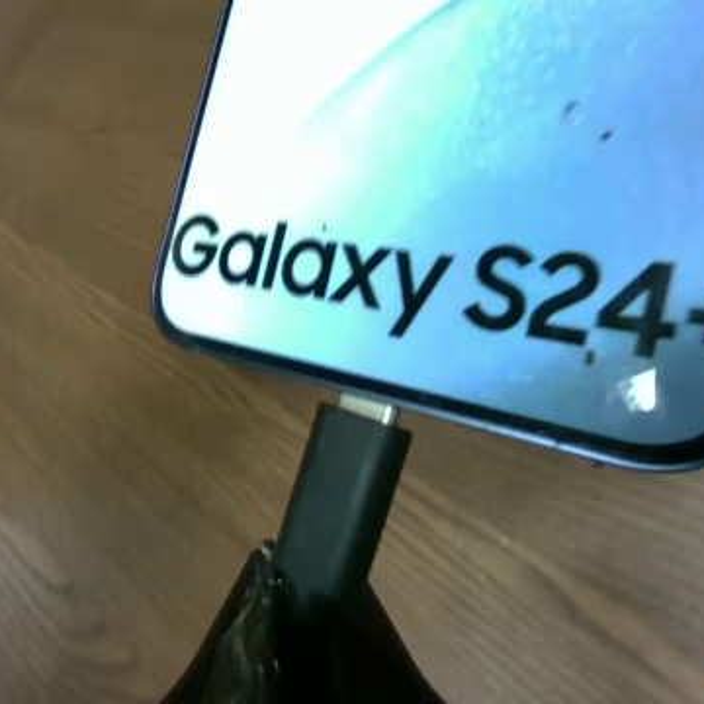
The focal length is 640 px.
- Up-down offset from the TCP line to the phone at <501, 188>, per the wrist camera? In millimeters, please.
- Jog 59 millimetres up.
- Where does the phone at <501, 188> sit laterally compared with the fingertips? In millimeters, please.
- 19 millimetres to the right, approximately.
